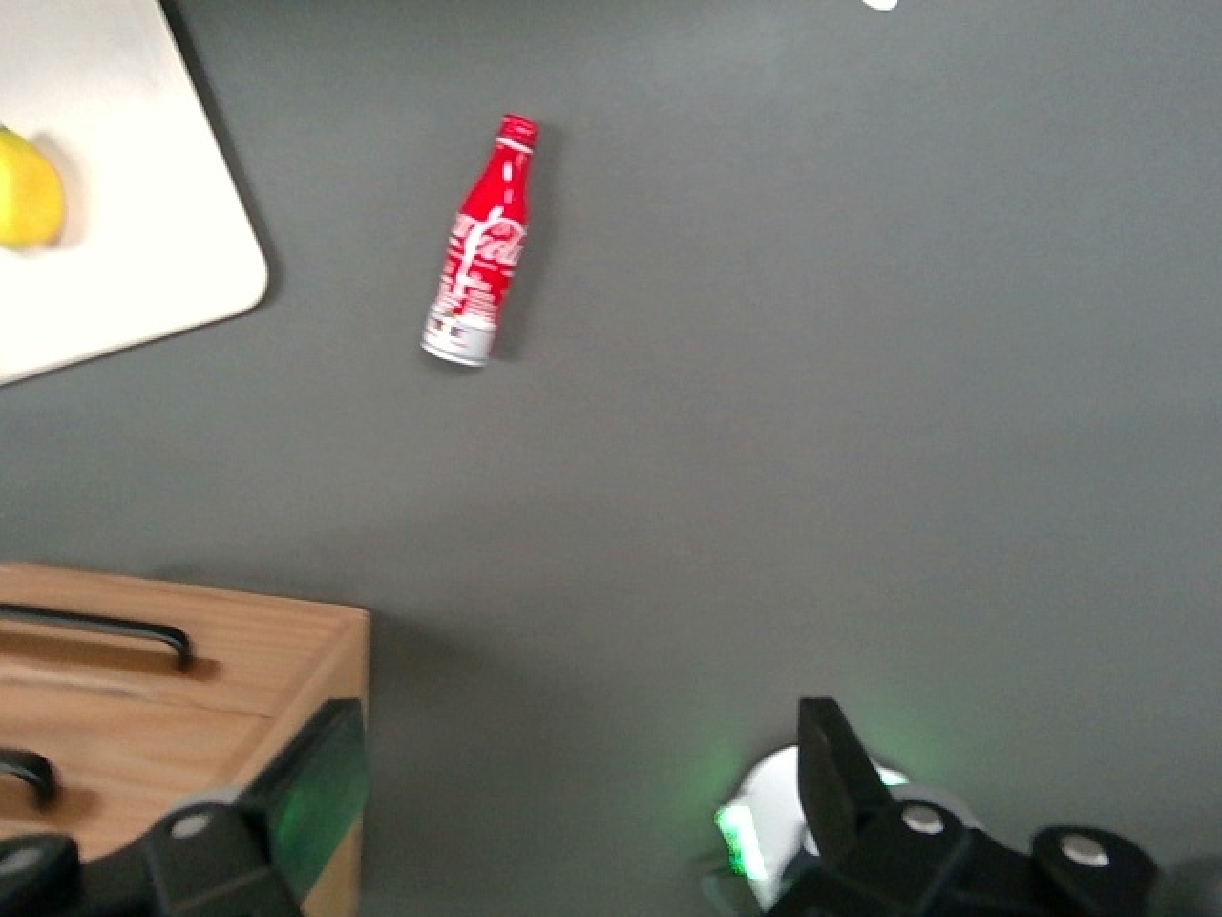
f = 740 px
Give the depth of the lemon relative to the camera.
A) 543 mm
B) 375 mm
A
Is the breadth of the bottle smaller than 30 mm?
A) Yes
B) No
B
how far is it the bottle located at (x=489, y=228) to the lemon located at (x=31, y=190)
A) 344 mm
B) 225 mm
A
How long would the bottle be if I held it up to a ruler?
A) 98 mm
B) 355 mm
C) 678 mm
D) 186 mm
D
